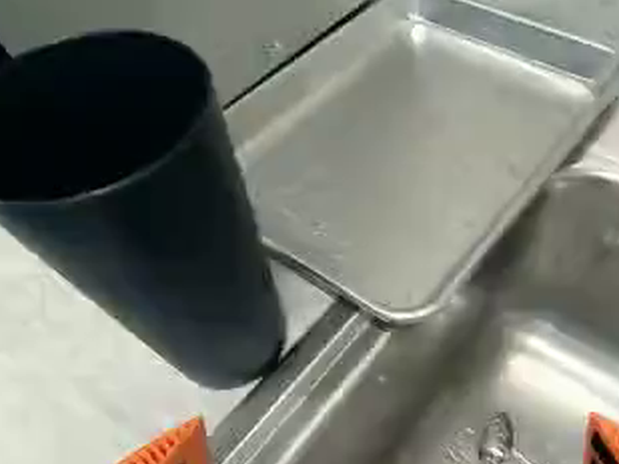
The point at (601, 69) is less than 200 mm from camera, true? Reply YES or NO. NO
camera distance: the metal tray at (407, 153) less than the dark blue cup at (135, 199)? Reply YES or NO. NO
Distance of the point at (113, 115) from the lens in millimeters? 223 mm
